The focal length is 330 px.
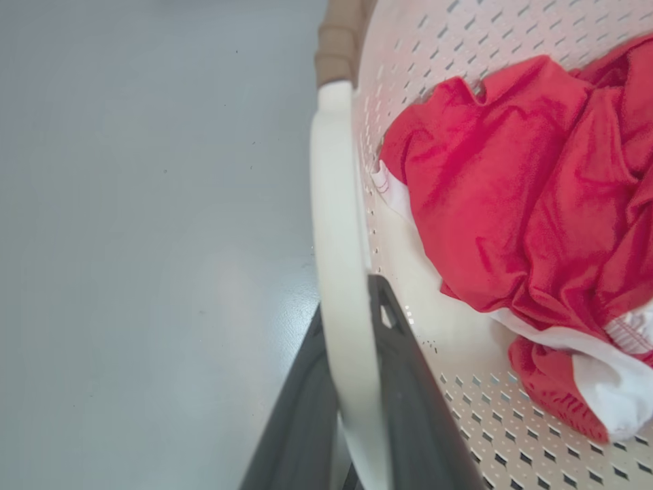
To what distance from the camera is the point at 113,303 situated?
0.325 m

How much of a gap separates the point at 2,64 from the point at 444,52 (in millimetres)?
412

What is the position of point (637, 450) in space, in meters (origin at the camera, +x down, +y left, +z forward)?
(0.108, -0.161, 0.151)

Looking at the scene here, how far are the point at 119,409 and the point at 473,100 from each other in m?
0.399

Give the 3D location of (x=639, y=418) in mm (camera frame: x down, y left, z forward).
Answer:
(91, -161, 151)

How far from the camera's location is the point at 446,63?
0.167 m

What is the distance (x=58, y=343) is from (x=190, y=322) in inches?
4.89

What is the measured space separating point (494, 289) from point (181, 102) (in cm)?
31.2

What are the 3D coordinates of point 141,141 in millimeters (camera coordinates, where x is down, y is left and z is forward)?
(-96, 170, 320)

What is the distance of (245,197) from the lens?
0.312 meters

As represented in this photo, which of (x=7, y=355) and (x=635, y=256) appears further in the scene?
(x=7, y=355)

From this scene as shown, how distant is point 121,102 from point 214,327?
22.7 cm

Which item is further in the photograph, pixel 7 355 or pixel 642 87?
pixel 7 355

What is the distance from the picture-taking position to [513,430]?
0.176 m

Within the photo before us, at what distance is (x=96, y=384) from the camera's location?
1.097 ft

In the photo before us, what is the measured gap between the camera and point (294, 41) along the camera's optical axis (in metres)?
0.312

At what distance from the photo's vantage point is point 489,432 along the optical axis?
178 millimetres

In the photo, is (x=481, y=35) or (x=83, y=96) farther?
(x=83, y=96)

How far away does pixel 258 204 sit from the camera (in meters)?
0.312

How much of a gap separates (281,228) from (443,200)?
170 mm

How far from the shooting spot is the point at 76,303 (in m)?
0.326
